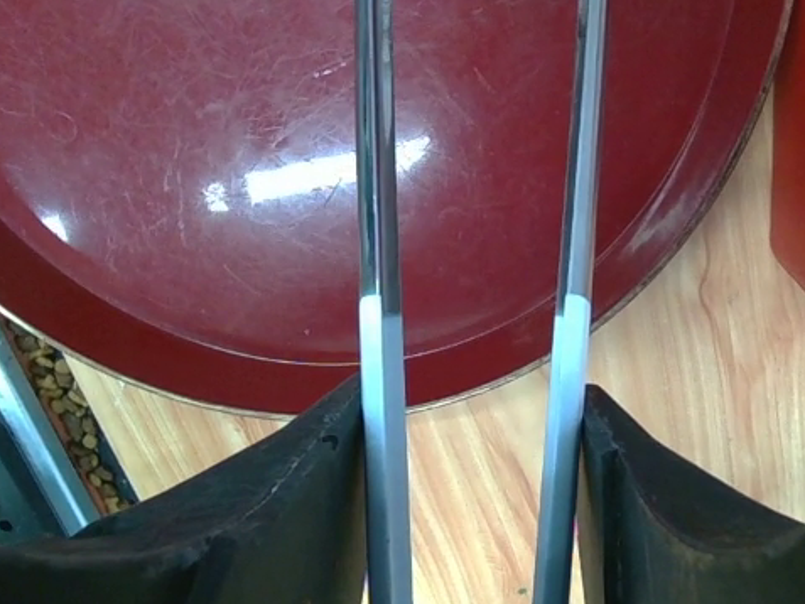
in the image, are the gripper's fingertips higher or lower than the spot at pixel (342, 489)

higher

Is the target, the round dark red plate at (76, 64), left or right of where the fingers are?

left

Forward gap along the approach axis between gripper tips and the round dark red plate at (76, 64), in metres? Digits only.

0.130

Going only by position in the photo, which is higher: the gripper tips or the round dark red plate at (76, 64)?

the round dark red plate at (76, 64)

